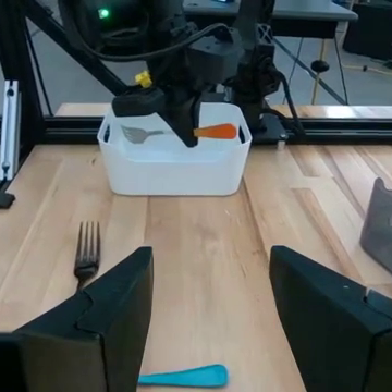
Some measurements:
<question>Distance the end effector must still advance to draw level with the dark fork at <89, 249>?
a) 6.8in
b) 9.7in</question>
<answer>b) 9.7in</answer>
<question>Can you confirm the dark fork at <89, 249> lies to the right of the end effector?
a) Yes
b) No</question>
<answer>b) No</answer>
